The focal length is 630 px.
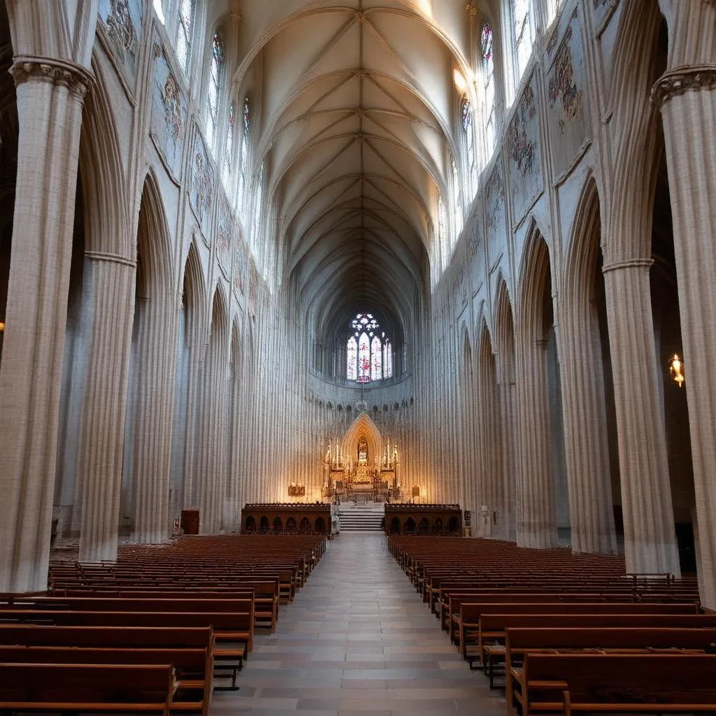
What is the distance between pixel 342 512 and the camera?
36656 millimetres

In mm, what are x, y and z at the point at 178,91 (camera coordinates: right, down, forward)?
(-5140, -7644, 18094)

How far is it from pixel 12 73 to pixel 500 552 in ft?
42.5

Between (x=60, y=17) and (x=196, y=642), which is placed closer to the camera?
(x=196, y=642)

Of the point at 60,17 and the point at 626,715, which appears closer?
the point at 626,715

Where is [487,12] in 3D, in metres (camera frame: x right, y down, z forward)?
(4.70, -12.53, 22.88)

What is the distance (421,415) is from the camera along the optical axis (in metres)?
43.9

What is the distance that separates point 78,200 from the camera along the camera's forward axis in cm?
1891

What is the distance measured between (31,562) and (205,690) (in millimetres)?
5758

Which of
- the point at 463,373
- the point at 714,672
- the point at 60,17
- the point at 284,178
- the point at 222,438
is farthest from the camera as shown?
the point at 284,178

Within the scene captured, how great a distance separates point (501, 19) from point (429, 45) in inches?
232

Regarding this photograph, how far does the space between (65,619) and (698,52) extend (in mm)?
10858

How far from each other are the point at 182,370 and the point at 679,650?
2206 cm

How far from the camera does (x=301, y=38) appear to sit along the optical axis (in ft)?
87.6

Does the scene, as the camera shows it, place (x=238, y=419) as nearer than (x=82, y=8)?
No

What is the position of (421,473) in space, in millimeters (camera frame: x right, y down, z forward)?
(4367, 7898, 43094)

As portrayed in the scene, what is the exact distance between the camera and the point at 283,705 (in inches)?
184

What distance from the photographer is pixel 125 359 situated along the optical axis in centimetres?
1379

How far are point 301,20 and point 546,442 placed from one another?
765 inches

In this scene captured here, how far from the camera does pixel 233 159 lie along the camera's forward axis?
1036 inches

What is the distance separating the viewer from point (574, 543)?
15078 millimetres

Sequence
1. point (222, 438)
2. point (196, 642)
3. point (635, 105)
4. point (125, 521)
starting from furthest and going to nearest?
point (222, 438), point (125, 521), point (635, 105), point (196, 642)

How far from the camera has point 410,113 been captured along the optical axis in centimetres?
3114
